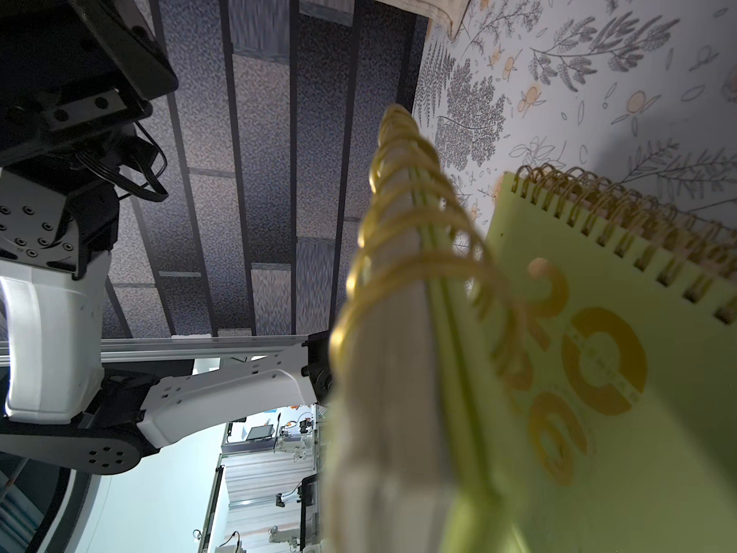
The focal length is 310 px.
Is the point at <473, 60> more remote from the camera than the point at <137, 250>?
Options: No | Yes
No

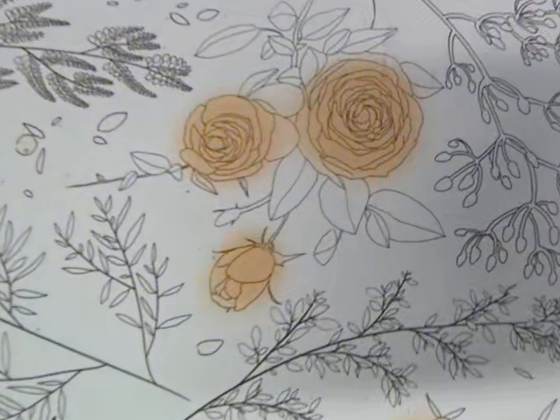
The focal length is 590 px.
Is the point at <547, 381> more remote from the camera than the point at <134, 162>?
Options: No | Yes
No

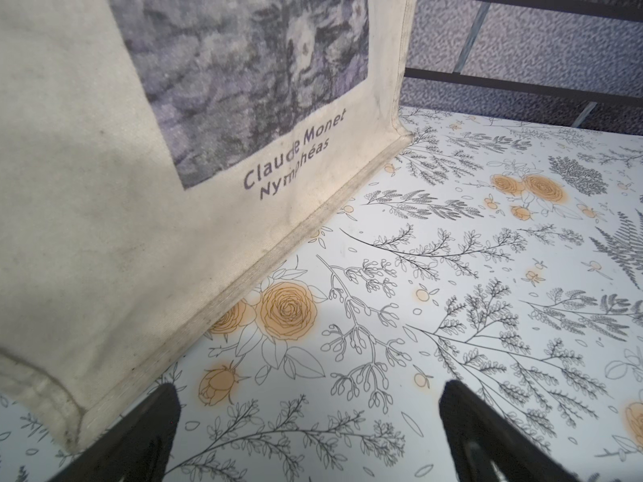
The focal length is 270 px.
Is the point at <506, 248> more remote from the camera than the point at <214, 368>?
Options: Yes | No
Yes

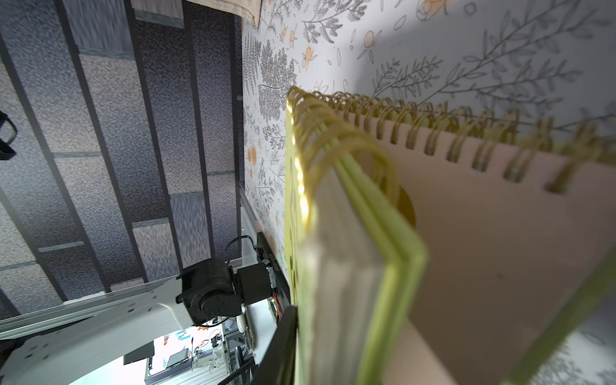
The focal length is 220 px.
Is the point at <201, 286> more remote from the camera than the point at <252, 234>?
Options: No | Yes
No

